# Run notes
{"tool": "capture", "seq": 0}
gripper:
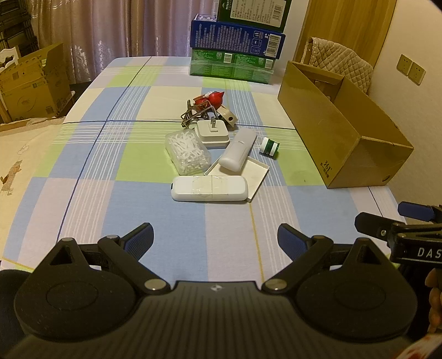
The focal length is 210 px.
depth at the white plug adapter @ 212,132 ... 15.1 in
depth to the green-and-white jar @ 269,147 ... 15.1 in
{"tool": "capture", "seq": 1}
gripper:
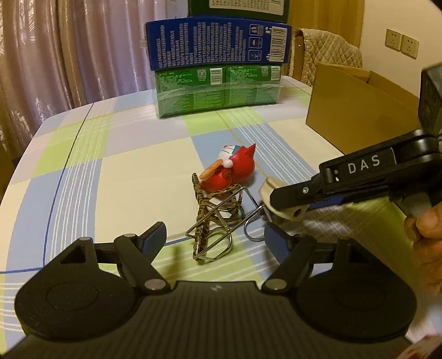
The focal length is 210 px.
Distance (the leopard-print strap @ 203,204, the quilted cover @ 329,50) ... 29.3 in
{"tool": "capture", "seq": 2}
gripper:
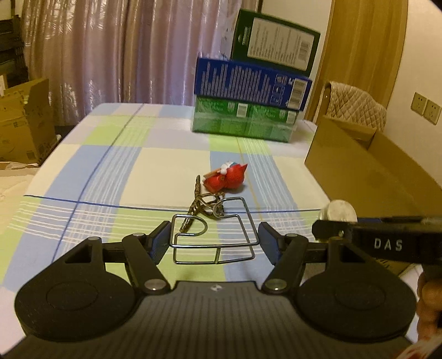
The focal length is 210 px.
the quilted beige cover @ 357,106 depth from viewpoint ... 26.2 in
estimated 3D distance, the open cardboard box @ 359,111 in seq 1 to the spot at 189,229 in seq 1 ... 11.4 in
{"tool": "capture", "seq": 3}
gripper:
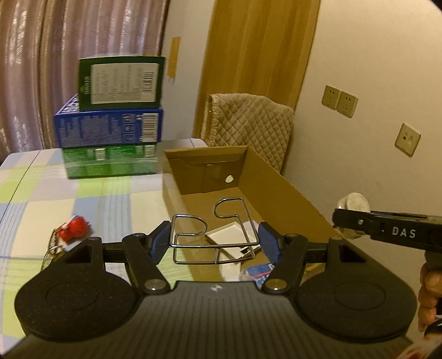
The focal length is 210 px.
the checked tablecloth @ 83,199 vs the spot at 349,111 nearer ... the checked tablecloth @ 83,199
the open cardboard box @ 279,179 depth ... 16.4 in
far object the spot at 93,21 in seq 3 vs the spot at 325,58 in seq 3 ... the spot at 93,21 in seq 3
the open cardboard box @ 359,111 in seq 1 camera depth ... 9.7 in
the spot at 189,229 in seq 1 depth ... 7.8 in
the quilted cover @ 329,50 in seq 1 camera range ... 22.3 in
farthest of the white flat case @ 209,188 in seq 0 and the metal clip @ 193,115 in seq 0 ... the metal clip
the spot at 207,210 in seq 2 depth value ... 11.9 in
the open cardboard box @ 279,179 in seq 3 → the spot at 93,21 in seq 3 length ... 57.8 in
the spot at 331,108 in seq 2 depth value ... 25.6 in
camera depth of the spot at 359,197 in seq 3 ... 7.7 in
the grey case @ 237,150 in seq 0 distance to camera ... 14.1 in
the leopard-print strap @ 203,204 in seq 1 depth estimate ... 7.8 in
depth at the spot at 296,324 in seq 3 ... 1.6 in
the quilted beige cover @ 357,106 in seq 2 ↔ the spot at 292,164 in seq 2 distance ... 20.3 in
